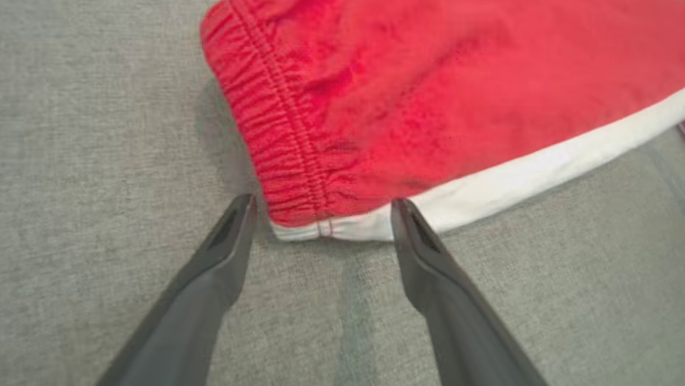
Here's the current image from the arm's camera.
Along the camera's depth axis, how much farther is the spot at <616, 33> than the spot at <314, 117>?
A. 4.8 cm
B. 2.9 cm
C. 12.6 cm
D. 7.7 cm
D
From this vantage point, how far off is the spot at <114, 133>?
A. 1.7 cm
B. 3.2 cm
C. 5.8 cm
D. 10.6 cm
D
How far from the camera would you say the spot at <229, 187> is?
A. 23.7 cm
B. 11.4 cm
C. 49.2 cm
B
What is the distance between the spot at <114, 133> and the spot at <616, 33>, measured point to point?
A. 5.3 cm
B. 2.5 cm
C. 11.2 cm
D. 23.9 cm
D
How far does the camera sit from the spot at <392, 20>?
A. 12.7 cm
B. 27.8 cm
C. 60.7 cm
A
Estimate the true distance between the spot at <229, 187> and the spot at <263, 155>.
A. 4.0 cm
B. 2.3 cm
B
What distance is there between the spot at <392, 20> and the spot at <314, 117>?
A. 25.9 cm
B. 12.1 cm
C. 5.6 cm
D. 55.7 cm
C
